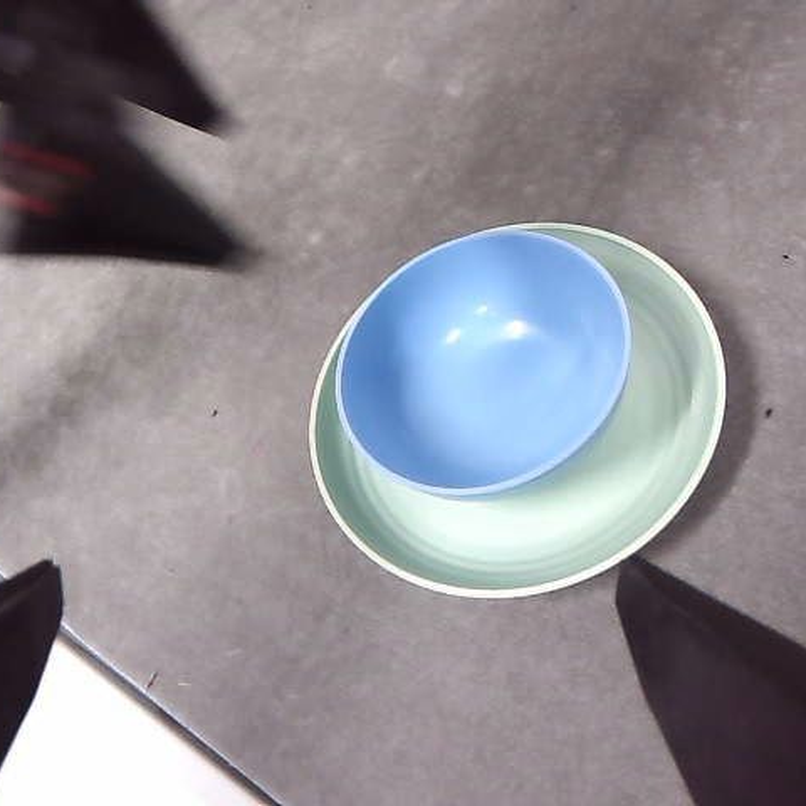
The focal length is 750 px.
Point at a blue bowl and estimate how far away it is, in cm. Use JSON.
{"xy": [484, 360], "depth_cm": 40.4}
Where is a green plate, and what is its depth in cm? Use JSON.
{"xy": [536, 538], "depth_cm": 34.8}
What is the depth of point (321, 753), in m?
0.35
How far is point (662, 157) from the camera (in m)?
0.42
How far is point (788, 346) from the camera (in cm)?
34.5
